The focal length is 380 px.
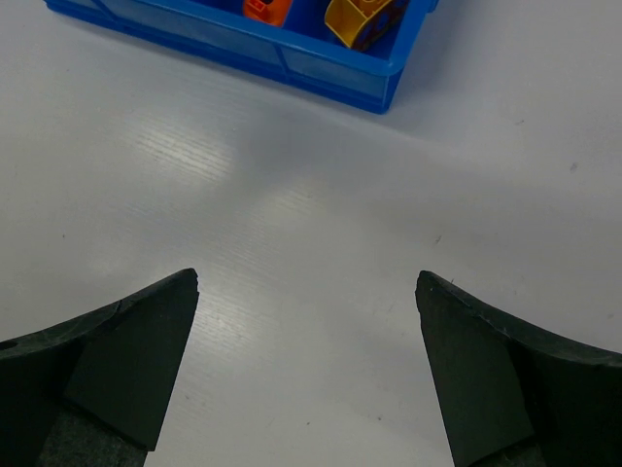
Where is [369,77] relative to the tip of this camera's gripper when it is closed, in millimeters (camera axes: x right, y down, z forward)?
(40, -124, 112)

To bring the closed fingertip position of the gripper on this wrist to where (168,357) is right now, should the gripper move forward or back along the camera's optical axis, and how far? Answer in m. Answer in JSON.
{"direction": "back", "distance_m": 0.027}

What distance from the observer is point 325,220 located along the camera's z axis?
1.053ft

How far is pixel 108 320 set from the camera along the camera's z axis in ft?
0.308

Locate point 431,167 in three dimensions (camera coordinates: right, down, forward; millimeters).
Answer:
(93, -52, 313)

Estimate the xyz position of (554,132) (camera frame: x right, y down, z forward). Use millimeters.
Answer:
(189, -79, 303)

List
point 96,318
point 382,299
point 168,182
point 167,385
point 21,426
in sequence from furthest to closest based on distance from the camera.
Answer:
point 168,182
point 382,299
point 167,385
point 96,318
point 21,426

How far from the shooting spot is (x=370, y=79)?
0.869ft

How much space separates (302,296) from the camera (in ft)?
1.051

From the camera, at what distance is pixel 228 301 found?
0.328 meters

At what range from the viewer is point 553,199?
0.986ft

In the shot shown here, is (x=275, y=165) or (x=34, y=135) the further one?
(x=34, y=135)

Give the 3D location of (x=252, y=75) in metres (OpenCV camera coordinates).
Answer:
(-0.058, -0.137, 0.334)

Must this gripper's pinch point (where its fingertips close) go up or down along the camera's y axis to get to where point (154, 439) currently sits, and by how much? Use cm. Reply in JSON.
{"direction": "down", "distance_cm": 4.4}

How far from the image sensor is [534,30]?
30.8cm

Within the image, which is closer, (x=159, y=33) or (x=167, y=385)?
(x=167, y=385)

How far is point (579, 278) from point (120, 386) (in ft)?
1.061

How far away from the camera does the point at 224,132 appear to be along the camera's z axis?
334 millimetres

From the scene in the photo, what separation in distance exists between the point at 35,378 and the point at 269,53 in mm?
267

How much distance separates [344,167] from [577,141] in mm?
186

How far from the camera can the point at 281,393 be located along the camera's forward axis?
31.9cm

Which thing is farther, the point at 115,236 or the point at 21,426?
the point at 115,236

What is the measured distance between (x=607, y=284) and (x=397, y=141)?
19.8 cm

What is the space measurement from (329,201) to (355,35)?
12.8cm

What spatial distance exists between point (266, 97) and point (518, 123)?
0.210m

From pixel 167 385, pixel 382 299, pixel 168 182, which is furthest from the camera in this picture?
pixel 168 182

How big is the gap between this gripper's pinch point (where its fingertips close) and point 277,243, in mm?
178
